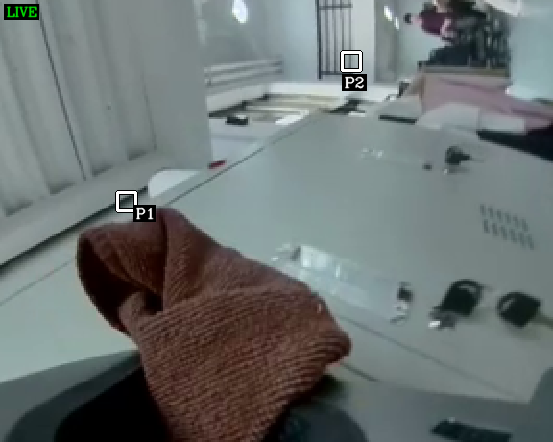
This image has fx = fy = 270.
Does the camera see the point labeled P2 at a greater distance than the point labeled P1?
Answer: yes
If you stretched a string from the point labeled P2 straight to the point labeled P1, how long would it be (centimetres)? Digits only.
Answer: 633.9
